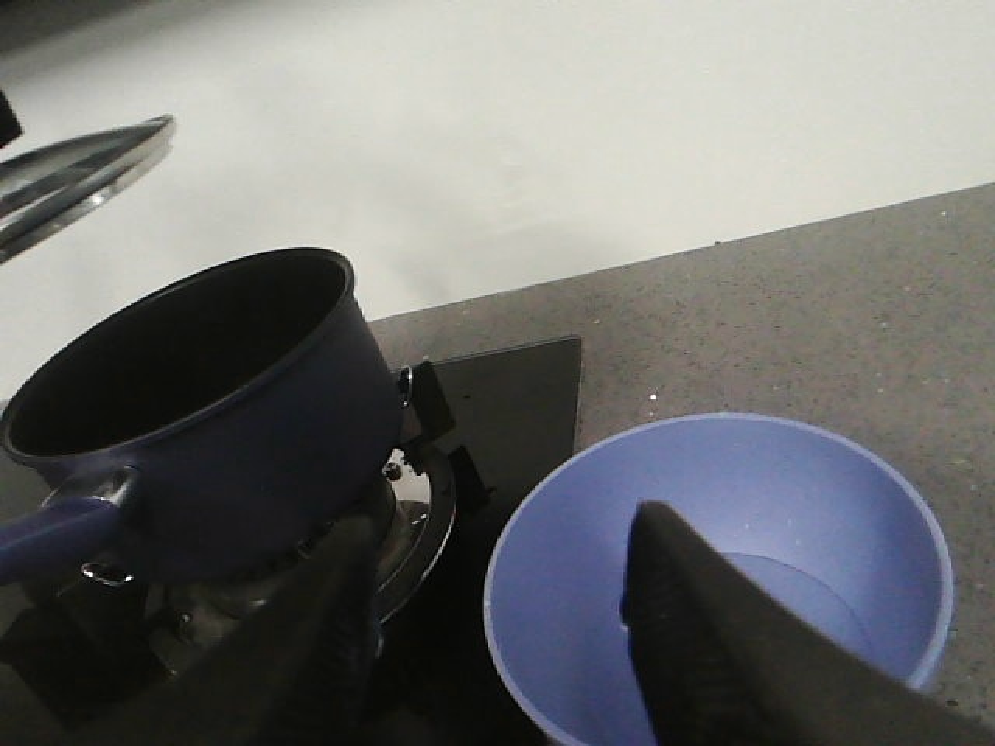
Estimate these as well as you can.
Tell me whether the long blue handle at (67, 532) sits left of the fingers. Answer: yep
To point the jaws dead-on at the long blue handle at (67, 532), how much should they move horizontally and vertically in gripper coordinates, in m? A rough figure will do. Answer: left by 0.16 m; down by 0.09 m
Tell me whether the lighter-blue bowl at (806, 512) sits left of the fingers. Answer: nope
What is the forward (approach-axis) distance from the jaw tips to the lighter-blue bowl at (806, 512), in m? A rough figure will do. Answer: 0.16 m
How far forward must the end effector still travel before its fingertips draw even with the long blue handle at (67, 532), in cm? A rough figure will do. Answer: 14 cm
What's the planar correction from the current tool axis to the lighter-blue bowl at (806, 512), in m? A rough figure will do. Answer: right by 0.12 m; down by 0.09 m
